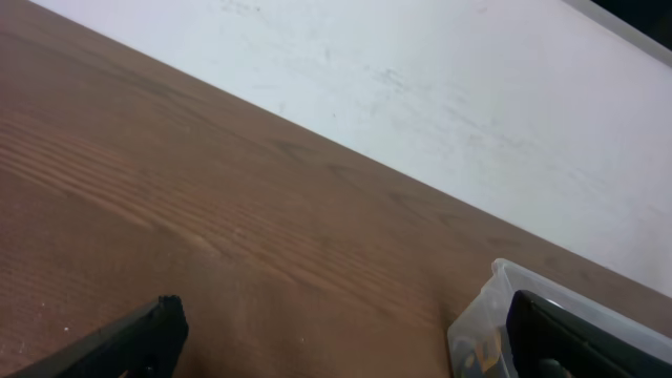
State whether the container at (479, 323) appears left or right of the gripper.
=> Right.
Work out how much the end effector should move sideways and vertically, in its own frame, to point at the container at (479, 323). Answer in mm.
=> 128 mm right and 172 mm down.
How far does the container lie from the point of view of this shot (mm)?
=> About 307 mm.
